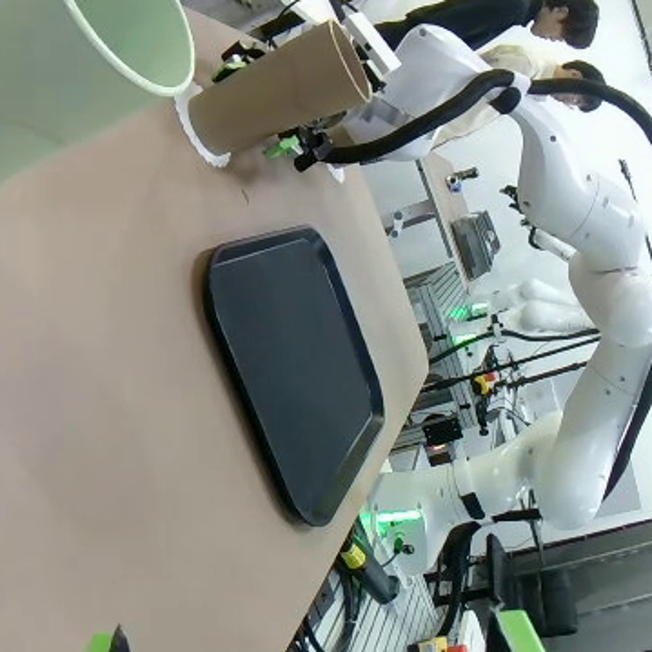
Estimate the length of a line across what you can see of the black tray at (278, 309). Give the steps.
Actual span ≈ 28.6 cm
Opposite edges: (252, 238), (346, 490)
Span in the image = √((346 − 252)² + (490 − 238)²) = 269 px
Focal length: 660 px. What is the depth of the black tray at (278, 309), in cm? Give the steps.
Depth = focal length × actual span ÷ span in the image = 660 × 28.6 ÷ 269 = 70.2 cm
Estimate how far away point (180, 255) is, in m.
0.530
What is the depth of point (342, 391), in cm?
82.5
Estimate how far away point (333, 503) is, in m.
0.655
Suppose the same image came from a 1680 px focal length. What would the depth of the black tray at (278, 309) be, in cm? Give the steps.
Depth = focal length × actual span ÷ span in the image = 1680 × 28.6 ÷ 269 = 178.6 cm
